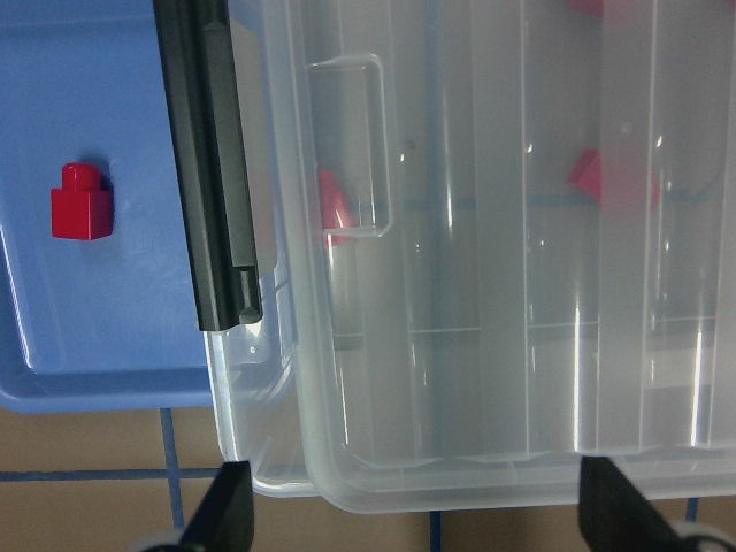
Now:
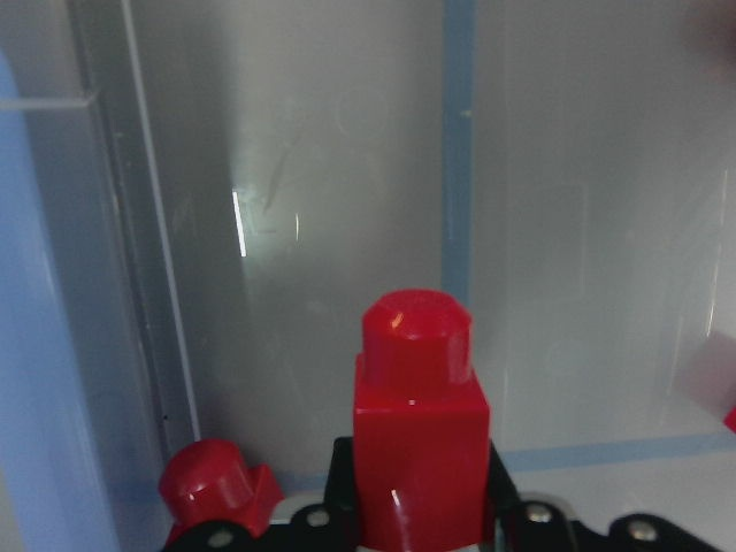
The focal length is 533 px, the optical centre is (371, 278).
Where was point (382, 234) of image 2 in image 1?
[397, 83]
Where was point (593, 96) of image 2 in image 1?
[489, 21]
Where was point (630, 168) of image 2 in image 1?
[508, 54]
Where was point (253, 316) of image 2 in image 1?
[340, 121]
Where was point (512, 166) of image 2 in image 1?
[454, 53]
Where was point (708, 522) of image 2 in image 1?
[567, 247]
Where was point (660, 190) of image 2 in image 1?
[523, 64]
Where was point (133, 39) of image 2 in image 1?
[299, 0]
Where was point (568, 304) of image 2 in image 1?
[483, 119]
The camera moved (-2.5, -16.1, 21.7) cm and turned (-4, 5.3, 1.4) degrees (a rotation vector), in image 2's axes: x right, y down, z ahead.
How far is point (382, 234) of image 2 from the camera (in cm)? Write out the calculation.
In image 1: (397, 83)
Lens distortion: small
With the camera's turn undone = (397, 83) rotated by (4, -5.3, -1.4) degrees = (342, 40)
Shift in y = 40 - 234 = -194 px
Pixels from centre = 40 - 278 = -238 px
Depth = (focal length * move down - pixels from centre * move ahead) / shift = (533 * (-16.1) - (-238) * 21.7) / (-194) = (-8581.3 - (-5164.6)) / (-194) = -3416.7 / (-194) = 17.6 cm
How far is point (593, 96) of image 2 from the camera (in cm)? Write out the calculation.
In image 1: (489, 21)
Lens distortion: small
With the camera's turn undone = (489, 21) rotated by (4, -5.3, -1.4) degrees = (435, -24)
Shift in x = 435 - 593 = -158 px
Pixels from centre = 435 - 371 = 64 px
Depth = (focal length * move right - pixels from centre * move ahead) / shift = (533 * (-2.5) - 64 * 21.7) / (-158) = (-1332.5 - 1388.8) / (-158) = -2721.3 / (-158) = 17.2 cm
